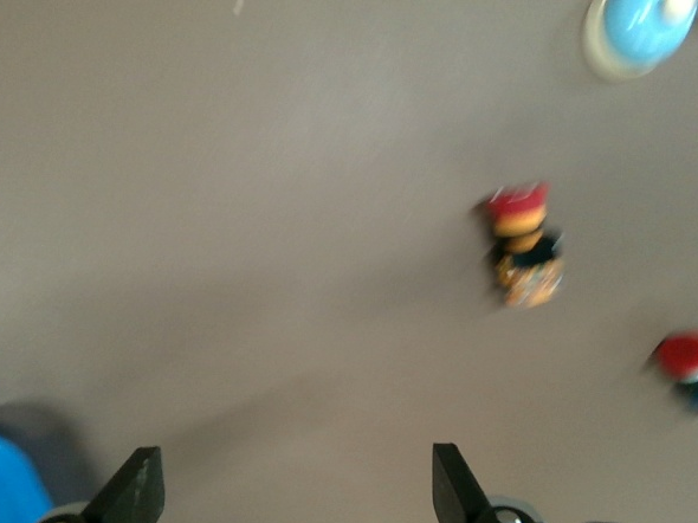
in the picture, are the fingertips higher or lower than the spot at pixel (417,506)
higher
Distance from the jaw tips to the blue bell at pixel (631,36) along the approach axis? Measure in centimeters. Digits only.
15.9
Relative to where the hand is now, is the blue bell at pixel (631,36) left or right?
right
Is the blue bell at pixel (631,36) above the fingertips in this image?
yes
